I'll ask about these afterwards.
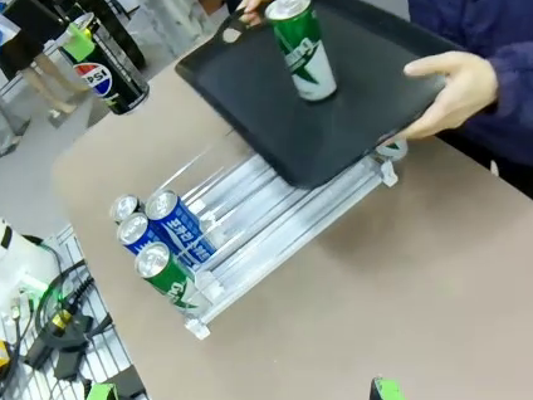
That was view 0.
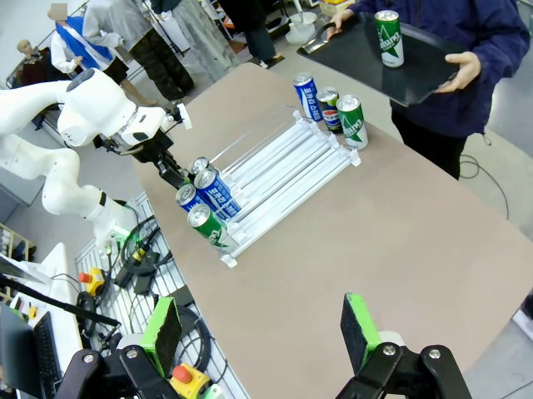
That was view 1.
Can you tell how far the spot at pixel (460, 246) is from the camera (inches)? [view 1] Looks like 19.0 in.
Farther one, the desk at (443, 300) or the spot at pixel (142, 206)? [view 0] The spot at pixel (142, 206) is the farther one.
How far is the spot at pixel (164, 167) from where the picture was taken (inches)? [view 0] Roughly 35.3 in.
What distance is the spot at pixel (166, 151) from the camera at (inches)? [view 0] The spot at pixel (166, 151) sits about 36.4 in away.
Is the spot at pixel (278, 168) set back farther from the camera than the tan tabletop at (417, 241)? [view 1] Yep.
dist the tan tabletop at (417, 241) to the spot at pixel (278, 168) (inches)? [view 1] Approximately 14.7 in.
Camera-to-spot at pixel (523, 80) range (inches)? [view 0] Looks like 18.1 in.
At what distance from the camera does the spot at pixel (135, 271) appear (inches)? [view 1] Approximately 36.8 in.
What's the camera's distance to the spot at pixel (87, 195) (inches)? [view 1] Its depth is about 34.6 in.
